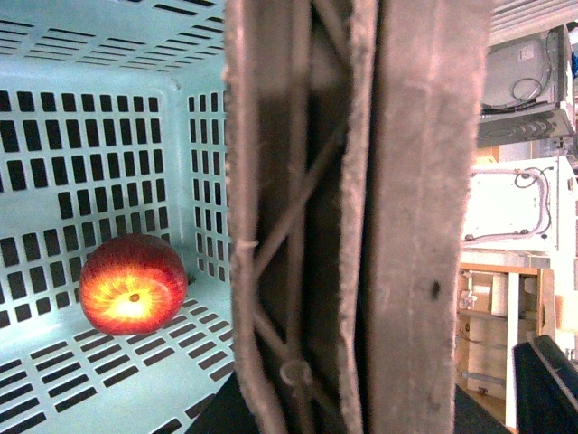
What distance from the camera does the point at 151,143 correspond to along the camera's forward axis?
0.313 meters

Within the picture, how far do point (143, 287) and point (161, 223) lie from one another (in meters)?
0.102

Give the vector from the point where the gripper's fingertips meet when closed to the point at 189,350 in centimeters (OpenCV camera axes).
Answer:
(-8.3, 7.6, 16.7)

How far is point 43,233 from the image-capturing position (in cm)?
26.3

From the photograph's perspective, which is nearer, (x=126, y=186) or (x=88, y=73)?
(x=88, y=73)

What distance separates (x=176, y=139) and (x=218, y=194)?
67 mm

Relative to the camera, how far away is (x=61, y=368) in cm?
25.4

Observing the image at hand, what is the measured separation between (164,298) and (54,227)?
0.341 ft

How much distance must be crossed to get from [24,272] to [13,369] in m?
0.066

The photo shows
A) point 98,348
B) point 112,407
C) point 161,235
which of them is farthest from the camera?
point 161,235

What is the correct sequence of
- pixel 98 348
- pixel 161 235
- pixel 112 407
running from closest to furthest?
pixel 112 407, pixel 98 348, pixel 161 235

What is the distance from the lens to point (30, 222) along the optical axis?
0.255 metres

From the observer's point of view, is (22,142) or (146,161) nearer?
(22,142)

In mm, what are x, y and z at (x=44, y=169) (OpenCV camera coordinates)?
(-173, -36, 253)

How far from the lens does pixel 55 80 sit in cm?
24.4

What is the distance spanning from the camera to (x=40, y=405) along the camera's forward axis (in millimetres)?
222

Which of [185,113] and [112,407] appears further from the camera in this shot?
[185,113]

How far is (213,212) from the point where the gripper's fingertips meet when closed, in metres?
0.225

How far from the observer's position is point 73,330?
0.285m

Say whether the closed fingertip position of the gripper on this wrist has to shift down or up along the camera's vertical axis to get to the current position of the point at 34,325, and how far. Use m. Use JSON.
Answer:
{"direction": "down", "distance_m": 0.057}

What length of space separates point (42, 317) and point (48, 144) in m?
0.131

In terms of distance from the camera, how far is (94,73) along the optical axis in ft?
0.828

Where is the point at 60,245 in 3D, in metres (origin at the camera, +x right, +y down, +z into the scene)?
(-0.174, 0.019, 0.274)

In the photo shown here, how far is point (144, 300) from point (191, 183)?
0.116 m

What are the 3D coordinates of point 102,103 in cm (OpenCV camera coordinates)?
(-14.1, -8.8, 27.1)

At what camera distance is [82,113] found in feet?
0.867

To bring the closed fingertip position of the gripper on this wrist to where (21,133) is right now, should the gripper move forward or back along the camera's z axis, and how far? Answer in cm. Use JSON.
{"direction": "forward", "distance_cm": 13.5}
